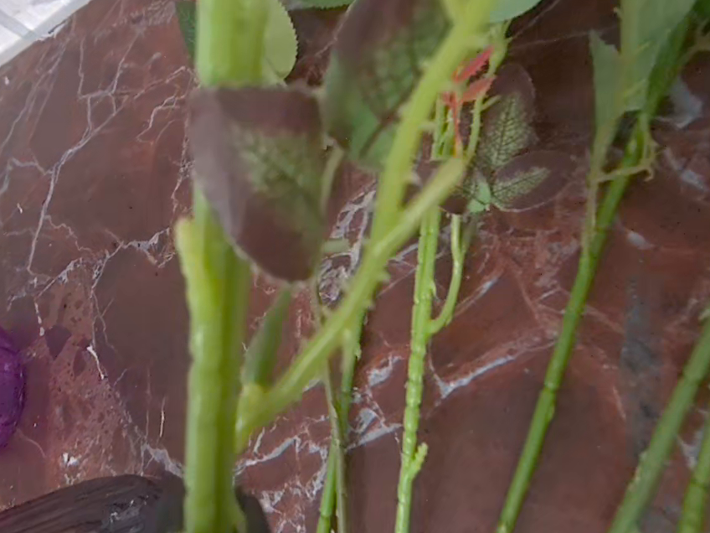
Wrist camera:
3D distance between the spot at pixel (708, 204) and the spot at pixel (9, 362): 0.42 metres.
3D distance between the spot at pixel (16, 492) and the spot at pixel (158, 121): 0.27 metres.
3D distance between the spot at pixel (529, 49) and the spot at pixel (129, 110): 0.26 metres.
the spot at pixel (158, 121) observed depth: 0.36 metres.
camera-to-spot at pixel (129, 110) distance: 0.38 metres.
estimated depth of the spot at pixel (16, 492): 0.38 metres.
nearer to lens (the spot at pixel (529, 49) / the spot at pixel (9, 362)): The spot at pixel (529, 49).
